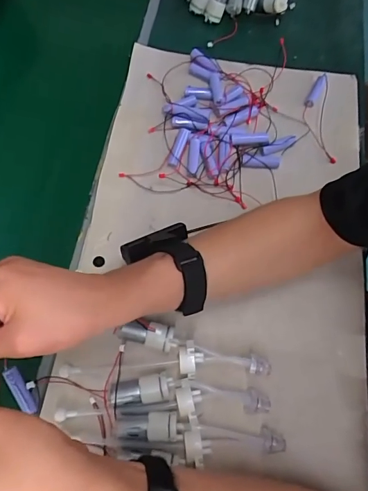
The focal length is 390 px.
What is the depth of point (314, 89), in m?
0.554
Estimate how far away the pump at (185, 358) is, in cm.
40.0
